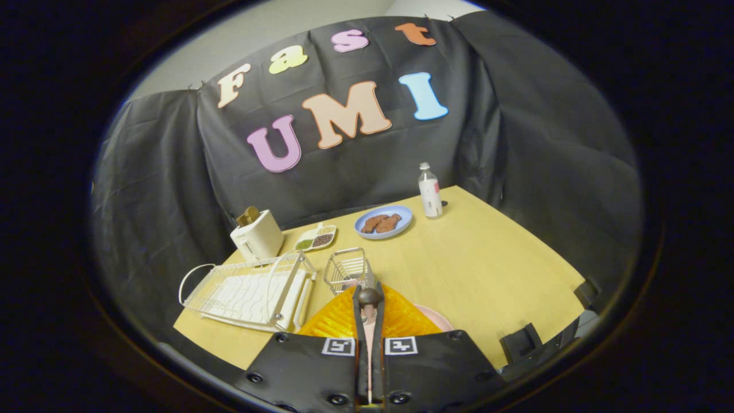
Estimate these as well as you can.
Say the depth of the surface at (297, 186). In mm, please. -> 914 mm
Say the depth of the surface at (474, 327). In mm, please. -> 240 mm
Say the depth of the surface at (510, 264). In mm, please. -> 333 mm
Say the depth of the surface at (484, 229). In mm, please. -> 481 mm
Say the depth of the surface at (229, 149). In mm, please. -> 804 mm
